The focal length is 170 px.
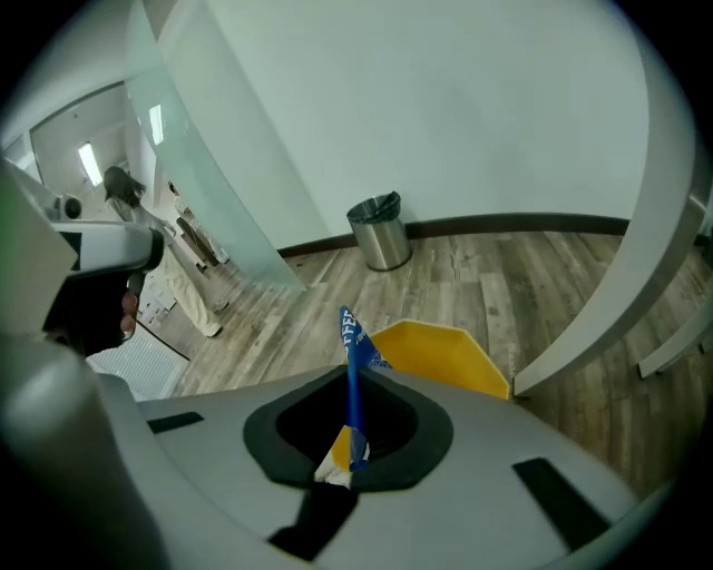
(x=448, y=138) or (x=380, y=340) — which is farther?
(x=448, y=138)

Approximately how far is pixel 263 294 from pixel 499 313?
1307 mm

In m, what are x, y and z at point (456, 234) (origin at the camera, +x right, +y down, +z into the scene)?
(0.525, -0.246, 0.777)

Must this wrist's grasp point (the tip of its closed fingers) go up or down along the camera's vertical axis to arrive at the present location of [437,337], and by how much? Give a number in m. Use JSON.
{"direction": "down", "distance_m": 0.032}

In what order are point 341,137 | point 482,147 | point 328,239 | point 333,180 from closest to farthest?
point 482,147 < point 341,137 < point 333,180 < point 328,239

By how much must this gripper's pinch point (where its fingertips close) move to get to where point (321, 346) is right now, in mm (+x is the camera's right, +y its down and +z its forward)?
(-122, 200, 517)

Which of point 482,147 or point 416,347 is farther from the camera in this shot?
point 482,147

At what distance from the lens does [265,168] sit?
874 millimetres

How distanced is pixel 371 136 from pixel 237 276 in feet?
5.998

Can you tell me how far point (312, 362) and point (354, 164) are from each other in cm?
89.9

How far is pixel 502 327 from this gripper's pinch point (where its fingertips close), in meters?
0.551

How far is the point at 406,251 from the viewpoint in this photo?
2.501ft

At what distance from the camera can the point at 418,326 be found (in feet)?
0.803

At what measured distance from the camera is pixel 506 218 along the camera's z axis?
61.4 centimetres

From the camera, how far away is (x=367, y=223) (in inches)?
25.16

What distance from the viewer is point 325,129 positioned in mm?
629

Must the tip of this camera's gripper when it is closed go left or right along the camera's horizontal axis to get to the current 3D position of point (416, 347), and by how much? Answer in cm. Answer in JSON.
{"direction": "right", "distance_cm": 11.1}

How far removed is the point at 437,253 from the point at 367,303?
409 millimetres

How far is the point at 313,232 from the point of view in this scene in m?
1.125

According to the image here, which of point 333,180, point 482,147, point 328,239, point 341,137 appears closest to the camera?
point 482,147

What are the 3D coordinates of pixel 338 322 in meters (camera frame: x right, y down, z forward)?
(-0.069, 0.168, 0.684)

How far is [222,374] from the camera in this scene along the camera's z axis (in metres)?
0.700

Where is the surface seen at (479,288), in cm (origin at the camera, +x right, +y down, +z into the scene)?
(45.2, 2.6, 52.8)

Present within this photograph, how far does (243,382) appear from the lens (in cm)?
62.3

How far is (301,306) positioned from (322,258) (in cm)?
40.4

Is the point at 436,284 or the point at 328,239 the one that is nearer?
the point at 436,284

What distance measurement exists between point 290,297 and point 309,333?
0.334m
